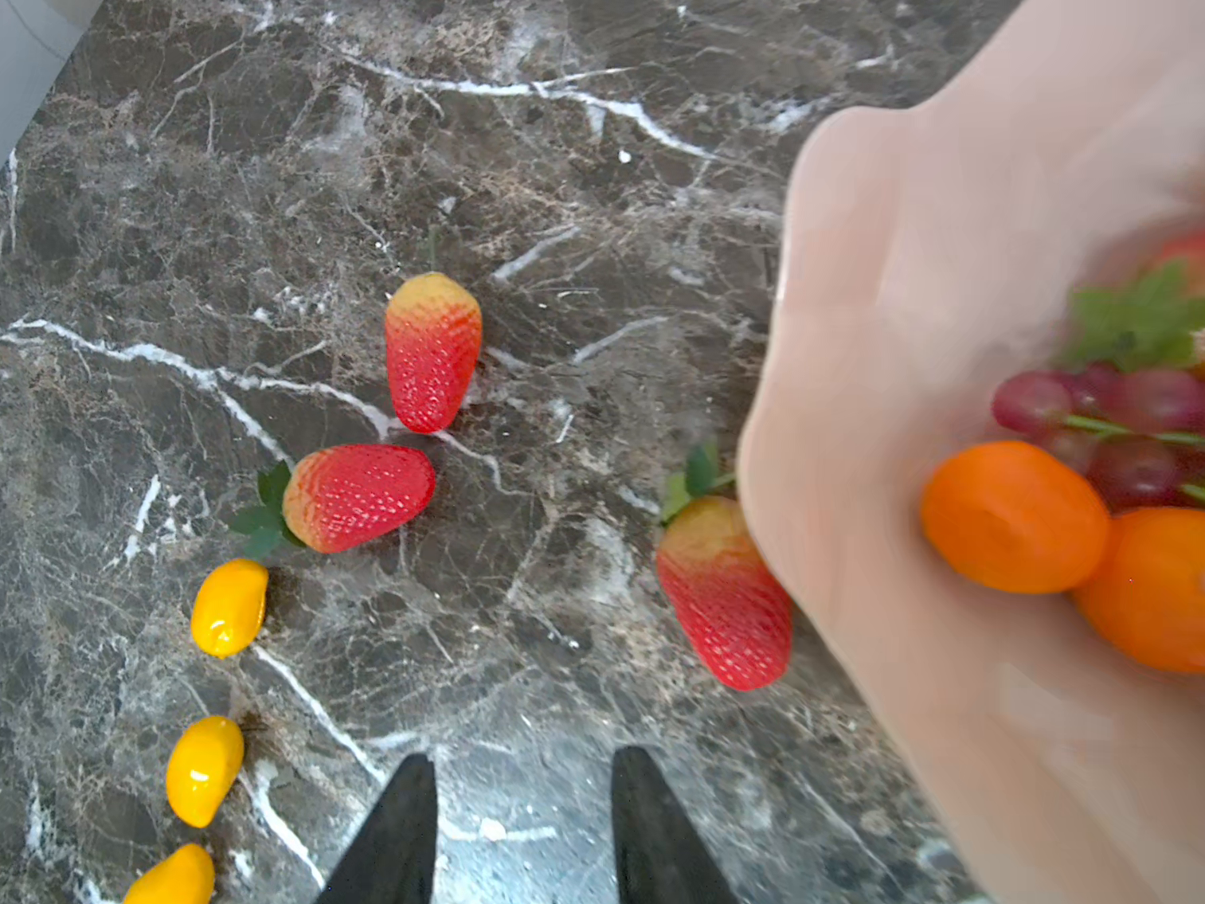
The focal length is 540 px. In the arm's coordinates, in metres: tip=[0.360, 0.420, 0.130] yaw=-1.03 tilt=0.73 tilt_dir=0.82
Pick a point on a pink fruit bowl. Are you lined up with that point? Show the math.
Pink fruit bowl: at (1101, 774)
Spot straight below the gripper: (592, 687)
Gap right in the image ≈ 0.138 m
Gap up in the image ≈ -0.014 m
Image right, in the arm's axes = (cos(yaw), sin(yaw)) = (cos(-1.03), sin(-1.03)) = (0.515, -0.857)
Image up, in the arm's axes = (-sin(yaw), cos(yaw)) = (0.857, 0.515)
Move = gap right × image right + gap up × image up = 0.138 × (0.515, -0.857) + (-0.014) × (0.857, 0.515) = (0.059, -0.125) m
Goal = tip + move = (0.360, 0.420) + (0.059, -0.125) = (0.419, 0.295) m
Length of the move = √(0.059² + (-0.125)²) = 0.138 m
Lined up (within 0.02 m)? 0.138 ≥ 0.02, so no
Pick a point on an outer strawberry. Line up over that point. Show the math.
Outer strawberry: at (358, 489)
Spot straight below the gripper: (592, 687)
Gap right in the image ≈ -0.085 m
Gap up in the image ≈ 0.068 m
Image right, in the arm's axes = (cos(yaw), sin(yaw)) = (cos(-1.03), sin(-1.03)) = (0.515, -0.857)
Image up, in the arm's axes = (-sin(yaw), cos(yaw)) = (0.857, 0.515)
Move = gap right × image right + gap up × image up = -0.085 × (0.515, -0.857) + 0.068 × (0.857, 0.515) = (0.015, 0.108) m
Goal = tip + move = (0.360, 0.420) + (0.015, 0.108) = (0.375, 0.528) m
Length of the move = √(0.015² + 0.108²) = 0.109 m
Already lined up (within 0.02 m)? 0.109 ≥ 0.02, so no
